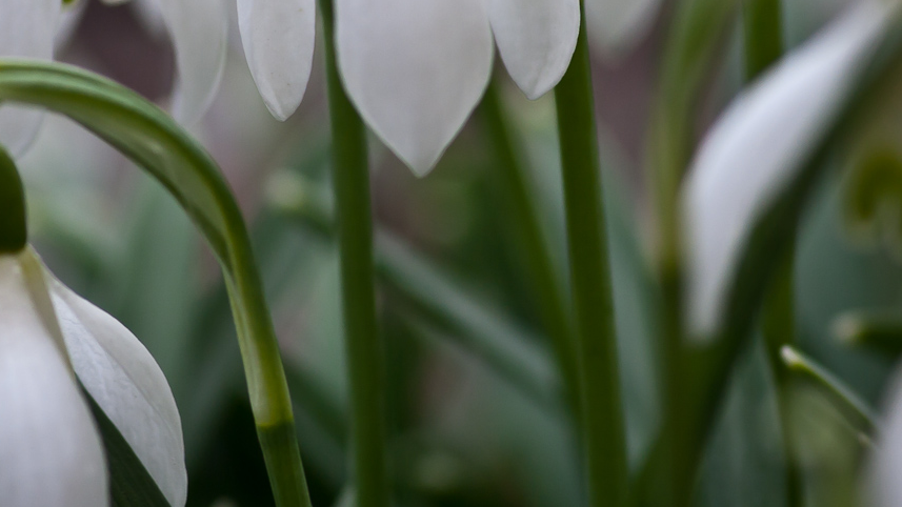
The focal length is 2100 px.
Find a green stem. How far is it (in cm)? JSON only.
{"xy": [532, 242], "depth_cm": 16.2}
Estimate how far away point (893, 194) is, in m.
0.131
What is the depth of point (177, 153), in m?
0.113
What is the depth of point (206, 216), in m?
0.116
